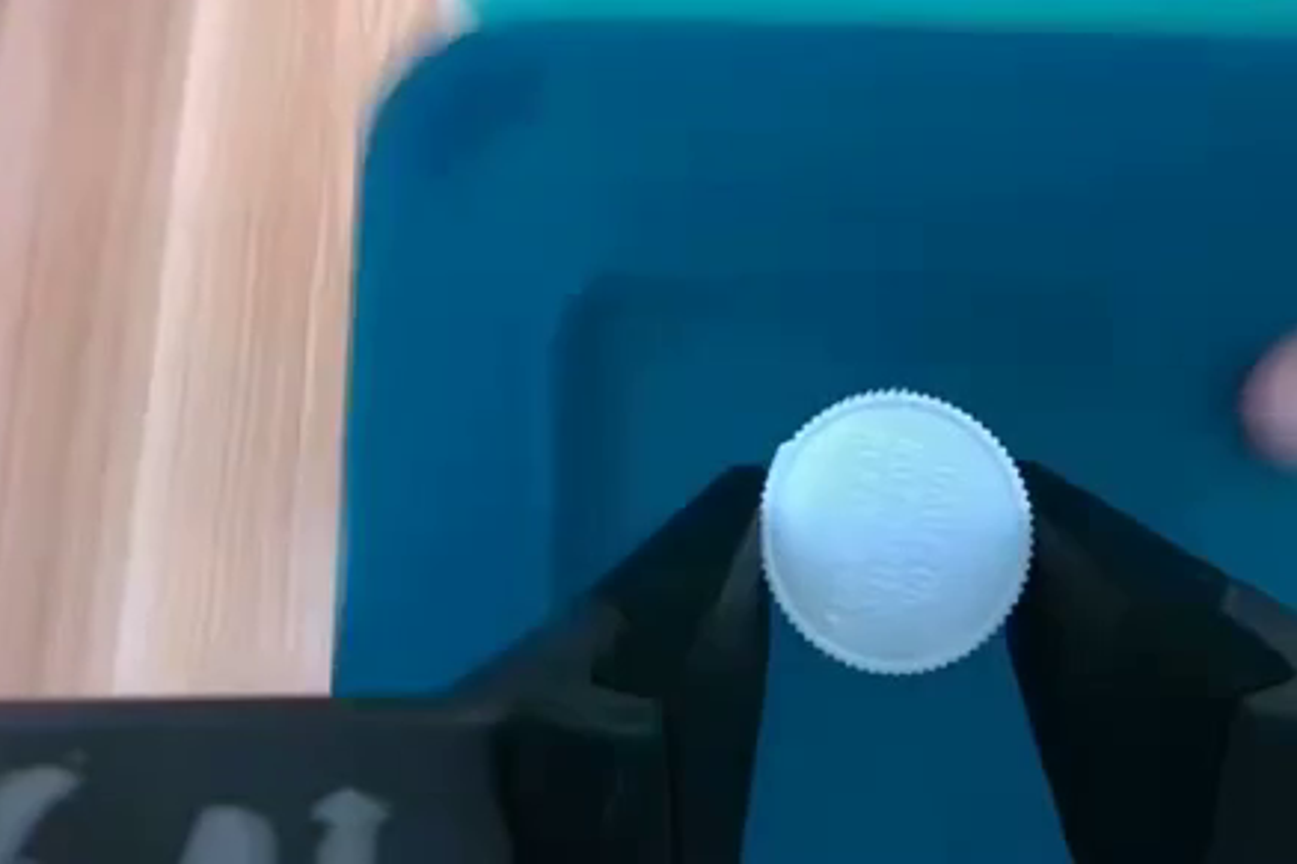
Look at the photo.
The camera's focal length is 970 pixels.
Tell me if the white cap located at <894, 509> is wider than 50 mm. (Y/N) N
